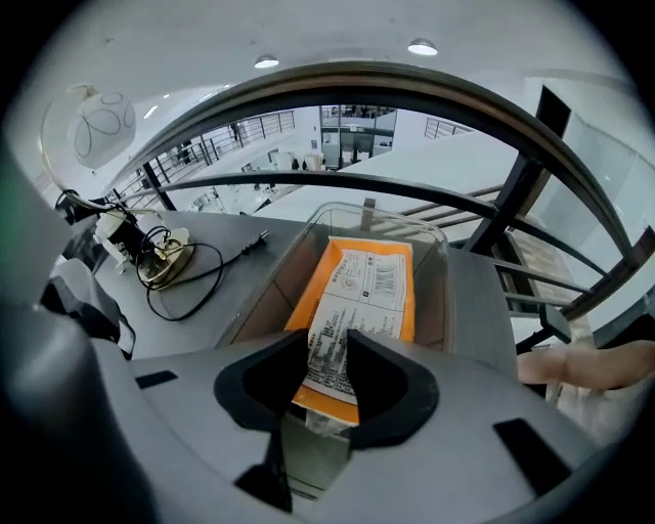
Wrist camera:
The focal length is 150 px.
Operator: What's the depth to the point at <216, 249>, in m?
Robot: Roughly 0.246 metres from the viewpoint.
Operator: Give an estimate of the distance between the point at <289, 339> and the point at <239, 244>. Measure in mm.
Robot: Around 228 millimetres.
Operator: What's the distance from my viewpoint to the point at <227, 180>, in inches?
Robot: About 15.5 inches from the camera.
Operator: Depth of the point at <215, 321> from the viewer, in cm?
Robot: It's 17.0 centimetres away.
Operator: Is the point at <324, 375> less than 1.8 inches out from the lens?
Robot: no
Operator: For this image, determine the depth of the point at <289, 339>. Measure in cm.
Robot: Approximately 8.6 centimetres.
